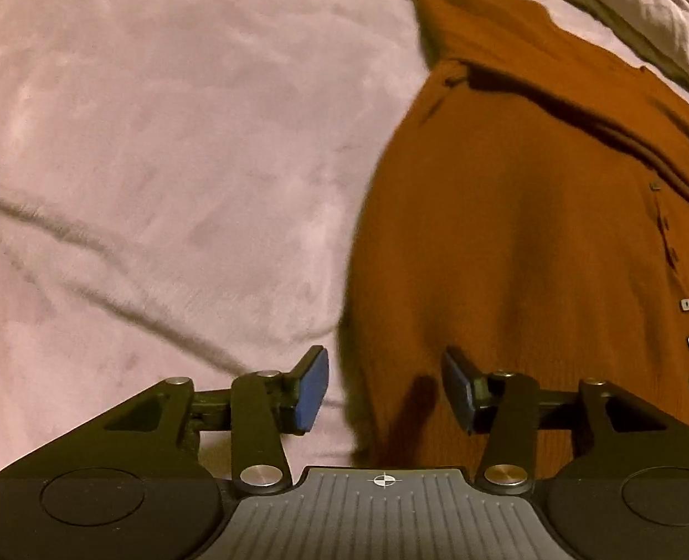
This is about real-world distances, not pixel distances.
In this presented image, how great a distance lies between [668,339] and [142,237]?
0.990 ft

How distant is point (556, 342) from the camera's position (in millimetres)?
183

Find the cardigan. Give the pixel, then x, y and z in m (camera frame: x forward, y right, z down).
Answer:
(576,233), at (0.214, 0.135, -0.026)

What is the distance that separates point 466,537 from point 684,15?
0.761m

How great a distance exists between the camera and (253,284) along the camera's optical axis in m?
0.179

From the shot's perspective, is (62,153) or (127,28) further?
(127,28)

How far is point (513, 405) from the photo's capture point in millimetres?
87

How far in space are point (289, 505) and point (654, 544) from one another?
55mm

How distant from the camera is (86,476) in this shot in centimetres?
5.6

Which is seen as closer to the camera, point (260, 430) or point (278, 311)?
point (260, 430)

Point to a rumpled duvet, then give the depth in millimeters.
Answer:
[631,0], 408 millimeters

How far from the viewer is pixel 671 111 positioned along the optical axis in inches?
12.96

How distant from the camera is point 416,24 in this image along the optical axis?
320 mm

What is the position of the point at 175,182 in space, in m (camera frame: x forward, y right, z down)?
(0.193, -0.086, -0.048)

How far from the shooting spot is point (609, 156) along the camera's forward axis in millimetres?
270

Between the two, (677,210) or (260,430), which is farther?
(677,210)

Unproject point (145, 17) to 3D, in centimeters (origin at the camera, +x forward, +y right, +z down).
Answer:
(25.4, -16.6, -20.4)

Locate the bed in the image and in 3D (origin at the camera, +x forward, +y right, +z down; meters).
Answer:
(133, 139), at (0.198, -0.119, -0.075)

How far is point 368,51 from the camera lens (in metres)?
0.281

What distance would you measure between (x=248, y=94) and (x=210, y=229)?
101 millimetres
